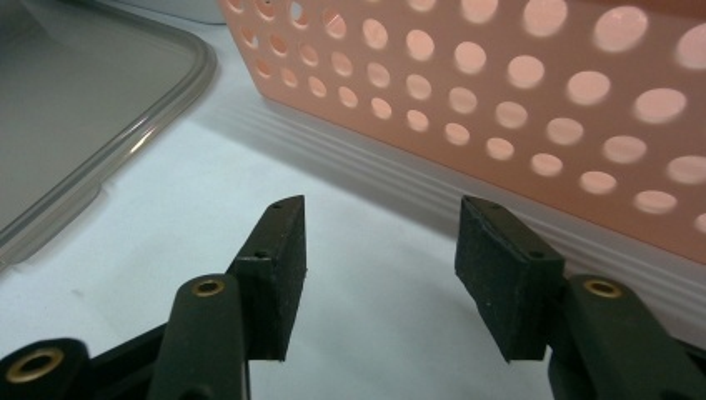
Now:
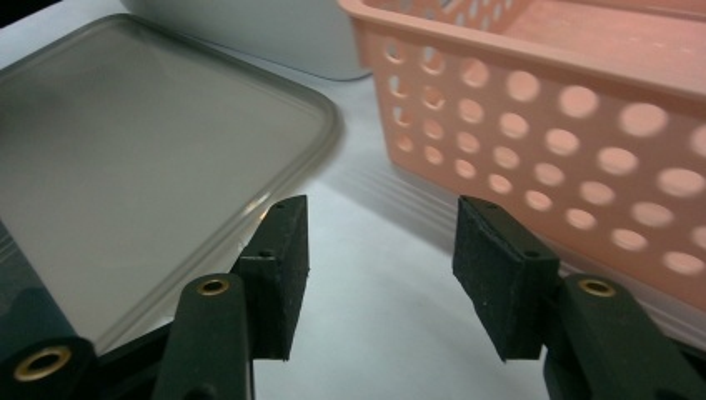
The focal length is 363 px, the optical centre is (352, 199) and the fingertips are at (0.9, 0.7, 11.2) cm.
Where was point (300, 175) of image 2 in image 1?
[169, 115]
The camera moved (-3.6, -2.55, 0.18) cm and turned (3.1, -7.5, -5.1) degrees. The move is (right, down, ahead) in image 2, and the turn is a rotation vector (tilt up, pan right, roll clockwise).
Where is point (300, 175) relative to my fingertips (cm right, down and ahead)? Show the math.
In image 1: (169, 115)
Lens distortion: small
Corrected for the turn = (169, 115) rotated by (-3.1, 7.5, 5.1) degrees = (234, 126)
Disparity in x = 234 - 300 = -66 px
Pixels from centre = 234 - 352 = -118 px
Depth = (focal length * move right - pixels from centre * move ahead) / disparity = (363 * (-3.6) - (-118) * 0.18) / (-66) = (-1306.8 - (-21.24)) / (-66) = -1285.56 / (-66) = 19.5 cm
Right of the camera = (x - centre x) * depth / focal length = (300 - 352) * 19.5 / 363 = -2.8 cm
Down from the camera = (y - centre y) * depth / focal length = (175 - 199) * 19.5 / 363 = -1.3 cm
From the fingertips = (right, down, depth) - fingertips = (-2.8, -1.3, 19.5) - (0.9, 0.7, 11.2) = (-3.7, -2.0, 8.3) cm
Between the fingers? no
